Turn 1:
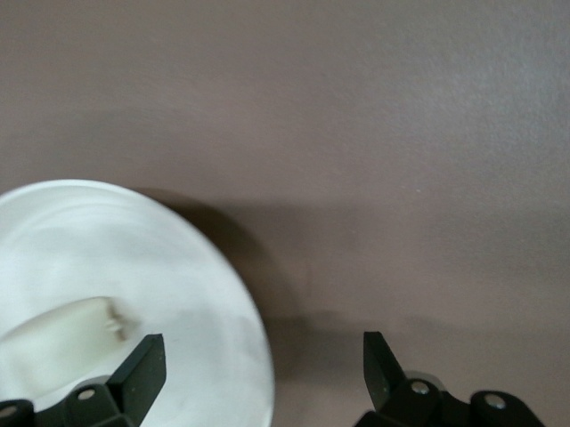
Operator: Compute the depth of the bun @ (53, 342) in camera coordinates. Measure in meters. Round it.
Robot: 0.19 metres
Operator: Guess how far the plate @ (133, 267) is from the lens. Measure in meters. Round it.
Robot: 0.19 metres
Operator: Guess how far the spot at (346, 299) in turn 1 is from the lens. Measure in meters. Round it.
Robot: 0.18 metres
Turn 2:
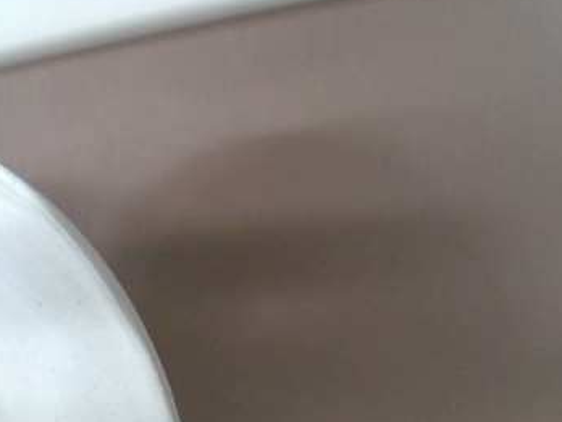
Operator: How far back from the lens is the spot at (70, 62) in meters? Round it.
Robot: 0.30 metres
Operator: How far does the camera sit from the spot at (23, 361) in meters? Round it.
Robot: 0.17 metres
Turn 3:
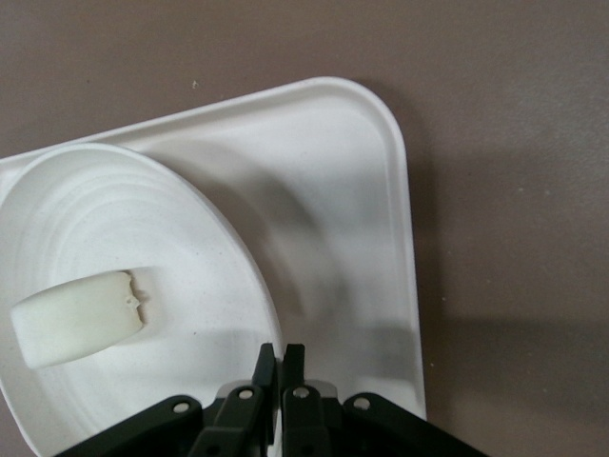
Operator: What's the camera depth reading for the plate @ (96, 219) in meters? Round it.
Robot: 0.19 metres
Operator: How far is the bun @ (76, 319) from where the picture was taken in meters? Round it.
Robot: 0.17 metres
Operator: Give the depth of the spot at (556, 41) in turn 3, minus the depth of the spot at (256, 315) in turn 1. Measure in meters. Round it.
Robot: -0.06 metres
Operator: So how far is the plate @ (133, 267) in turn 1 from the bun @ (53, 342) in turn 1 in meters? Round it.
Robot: 0.06 metres
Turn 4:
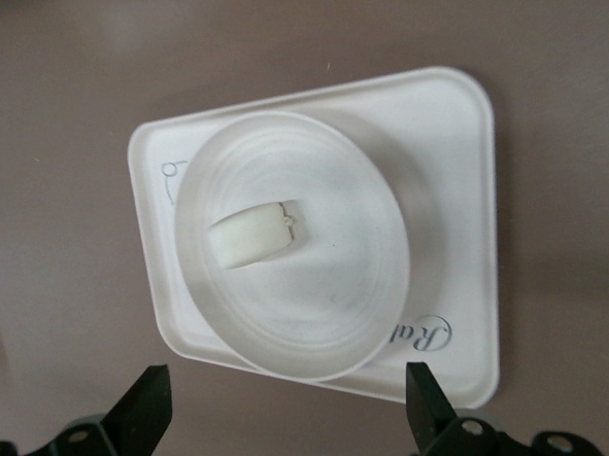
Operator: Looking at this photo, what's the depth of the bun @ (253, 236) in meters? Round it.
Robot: 0.29 metres
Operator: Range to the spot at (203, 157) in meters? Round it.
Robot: 0.31 metres
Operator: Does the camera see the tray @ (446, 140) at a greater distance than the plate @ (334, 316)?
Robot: nope
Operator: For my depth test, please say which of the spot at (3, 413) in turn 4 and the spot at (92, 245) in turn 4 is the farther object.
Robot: the spot at (3, 413) in turn 4
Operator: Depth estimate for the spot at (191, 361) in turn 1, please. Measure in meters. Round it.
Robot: 0.20 metres
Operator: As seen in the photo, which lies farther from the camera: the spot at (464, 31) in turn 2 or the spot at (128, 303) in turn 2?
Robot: the spot at (464, 31) in turn 2
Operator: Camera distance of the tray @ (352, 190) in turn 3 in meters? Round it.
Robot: 0.15 metres
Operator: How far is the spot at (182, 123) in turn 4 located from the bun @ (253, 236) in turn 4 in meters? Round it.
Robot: 0.12 metres
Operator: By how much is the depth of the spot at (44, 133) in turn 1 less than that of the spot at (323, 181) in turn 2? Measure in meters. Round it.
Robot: 0.08 metres
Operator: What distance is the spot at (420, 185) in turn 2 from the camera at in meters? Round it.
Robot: 0.26 metres
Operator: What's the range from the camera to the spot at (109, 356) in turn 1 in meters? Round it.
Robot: 0.20 metres
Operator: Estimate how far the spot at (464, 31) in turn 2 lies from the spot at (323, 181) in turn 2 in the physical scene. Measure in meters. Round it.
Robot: 0.08 metres
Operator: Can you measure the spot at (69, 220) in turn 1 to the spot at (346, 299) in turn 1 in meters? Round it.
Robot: 0.16 metres
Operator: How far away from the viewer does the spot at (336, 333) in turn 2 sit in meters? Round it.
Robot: 0.28 metres
